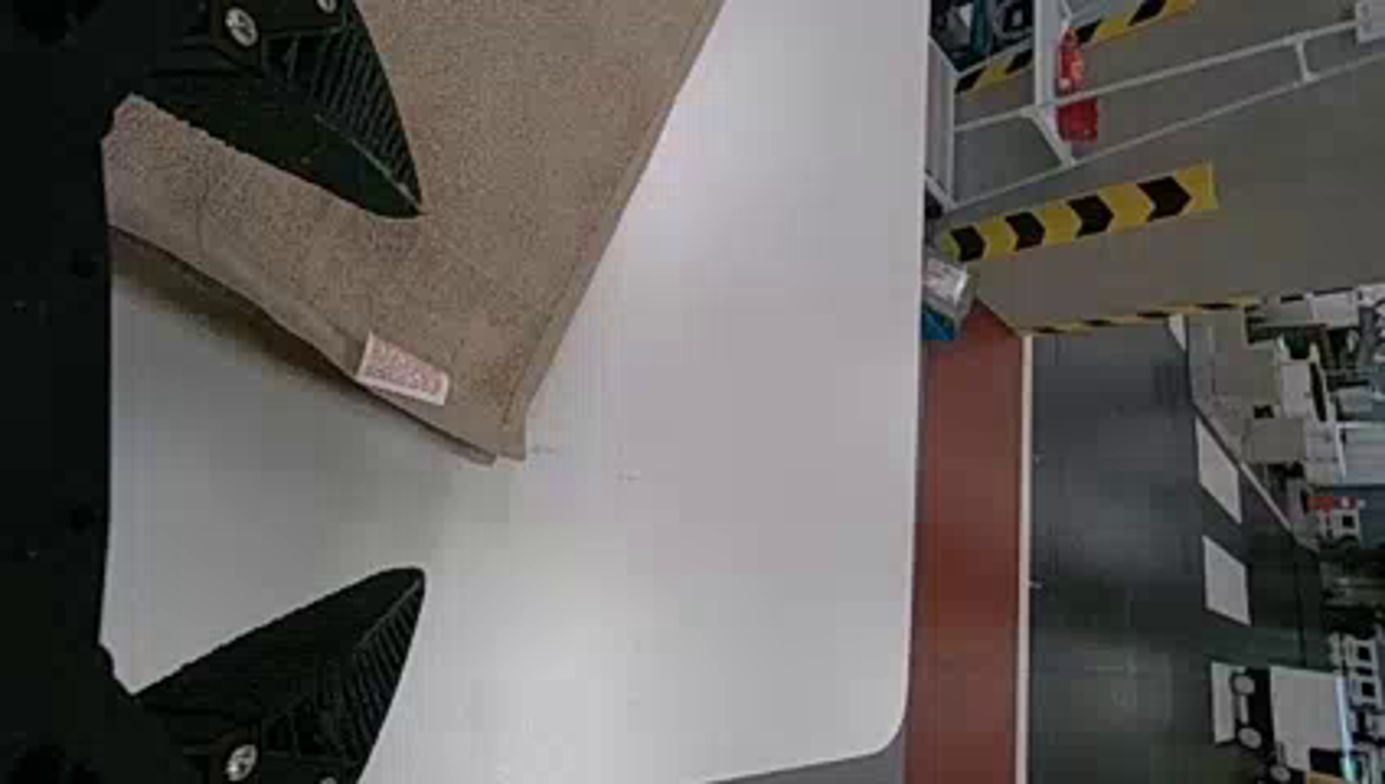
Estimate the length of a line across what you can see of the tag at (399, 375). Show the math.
Physical size ≈ 2.7 cm
Opposite edges: (361, 356), (443, 397)
Apparent size = √((443 - 361)² + (397 - 356)²) = 92 px
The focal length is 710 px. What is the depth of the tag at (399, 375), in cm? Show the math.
Depth = focal length · physical size / apparent size = 710 · 2.7 / 92 = 20.8 cm
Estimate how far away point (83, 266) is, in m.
0.098
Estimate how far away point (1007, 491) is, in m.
2.702
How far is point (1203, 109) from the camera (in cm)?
194.1
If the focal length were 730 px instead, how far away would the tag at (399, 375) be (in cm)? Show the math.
Depth = focal length · physical size / apparent size = 730 · 2.7 / 92 = 21.4 cm
